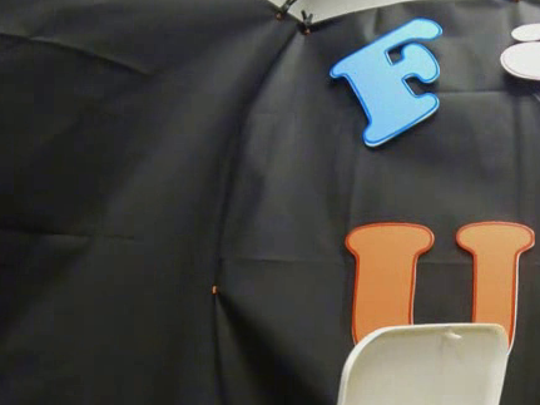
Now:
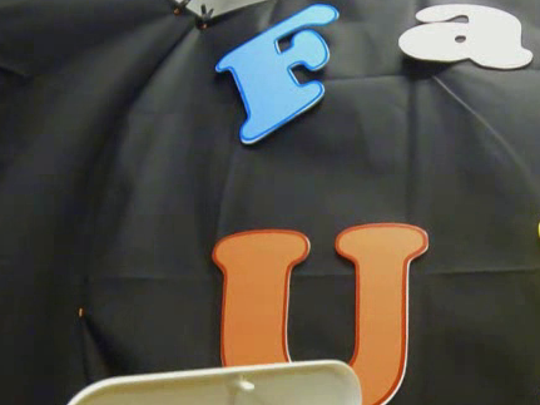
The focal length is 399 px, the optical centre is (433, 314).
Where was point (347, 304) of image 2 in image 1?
[466, 288]
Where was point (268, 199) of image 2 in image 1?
[394, 196]
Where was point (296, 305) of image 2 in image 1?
[421, 288]
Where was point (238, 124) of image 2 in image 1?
[361, 128]
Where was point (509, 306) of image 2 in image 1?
out of view
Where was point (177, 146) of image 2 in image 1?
[301, 144]
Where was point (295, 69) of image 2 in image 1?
[408, 80]
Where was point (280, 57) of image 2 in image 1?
[392, 67]
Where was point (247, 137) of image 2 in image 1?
[371, 140]
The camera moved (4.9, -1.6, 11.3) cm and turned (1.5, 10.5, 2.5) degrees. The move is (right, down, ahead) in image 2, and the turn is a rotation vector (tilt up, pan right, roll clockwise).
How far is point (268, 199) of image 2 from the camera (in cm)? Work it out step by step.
Same point in image 1: (394, 196)
Lens distortion: too large to triangulate
Estimated depth ≈ 54.6 cm
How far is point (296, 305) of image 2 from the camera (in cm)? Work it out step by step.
Same point in image 1: (421, 288)
Lens distortion: too large to triangulate
Estimated depth ≈ 51.5 cm
